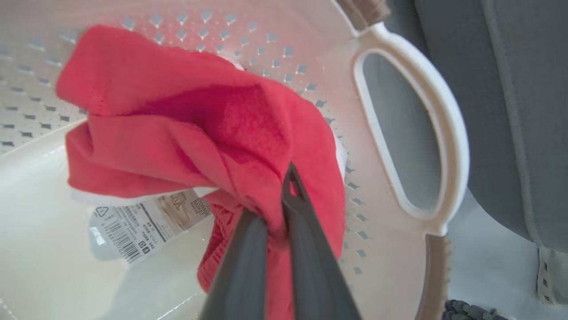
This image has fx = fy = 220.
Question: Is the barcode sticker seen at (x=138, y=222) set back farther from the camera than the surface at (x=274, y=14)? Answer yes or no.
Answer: yes

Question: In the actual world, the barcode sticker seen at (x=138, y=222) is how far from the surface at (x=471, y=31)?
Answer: approximately 41 cm

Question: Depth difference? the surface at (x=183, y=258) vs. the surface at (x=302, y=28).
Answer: approximately 8 cm

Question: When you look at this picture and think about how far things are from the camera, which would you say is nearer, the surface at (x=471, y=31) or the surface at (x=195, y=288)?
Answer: the surface at (x=195, y=288)

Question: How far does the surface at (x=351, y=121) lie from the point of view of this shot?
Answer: approximately 13 cm

